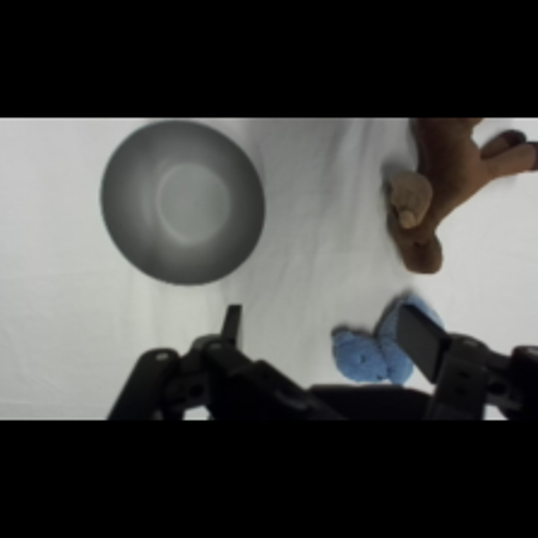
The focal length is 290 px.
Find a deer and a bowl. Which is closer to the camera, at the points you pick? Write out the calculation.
Deer: at (450, 181), depth ≈ 31.6 cm
Bowl: at (183, 200), depth ≈ 36.3 cm
Compare the depths: 31.6 < 36.3
Closer: deer
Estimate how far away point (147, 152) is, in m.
0.322
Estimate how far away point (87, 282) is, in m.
0.396
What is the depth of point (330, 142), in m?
0.349
